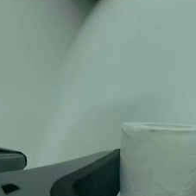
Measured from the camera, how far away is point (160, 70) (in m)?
0.206

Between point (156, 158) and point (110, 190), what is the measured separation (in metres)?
0.041

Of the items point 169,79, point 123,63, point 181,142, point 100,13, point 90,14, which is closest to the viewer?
point 181,142

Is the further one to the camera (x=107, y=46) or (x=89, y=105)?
(x=107, y=46)

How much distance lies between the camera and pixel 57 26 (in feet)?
4.462

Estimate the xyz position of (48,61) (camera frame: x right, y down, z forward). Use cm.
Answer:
(-47.9, -31.9, 128.5)

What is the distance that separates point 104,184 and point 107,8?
0.970 m

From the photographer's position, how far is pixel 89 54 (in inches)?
24.16

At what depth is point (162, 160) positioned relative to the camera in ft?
0.214

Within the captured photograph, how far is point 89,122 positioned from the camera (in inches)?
14.56

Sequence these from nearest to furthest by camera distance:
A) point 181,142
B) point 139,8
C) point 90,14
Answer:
point 181,142
point 139,8
point 90,14

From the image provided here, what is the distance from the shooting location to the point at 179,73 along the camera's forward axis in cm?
17.0

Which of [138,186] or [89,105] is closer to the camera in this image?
[138,186]

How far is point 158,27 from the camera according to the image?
0.255 m

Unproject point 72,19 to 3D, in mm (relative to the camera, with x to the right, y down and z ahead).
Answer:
(-358, -866, 1456)

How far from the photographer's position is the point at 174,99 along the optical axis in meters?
0.165

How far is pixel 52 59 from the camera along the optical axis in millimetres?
1307

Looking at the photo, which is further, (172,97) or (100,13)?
(100,13)

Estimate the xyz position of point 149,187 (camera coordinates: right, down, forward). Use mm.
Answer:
(26, 56, 70)

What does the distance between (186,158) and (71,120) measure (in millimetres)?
465

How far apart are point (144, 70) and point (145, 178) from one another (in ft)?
0.694

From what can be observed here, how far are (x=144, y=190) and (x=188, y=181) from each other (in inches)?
1.10

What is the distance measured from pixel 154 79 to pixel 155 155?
173 millimetres
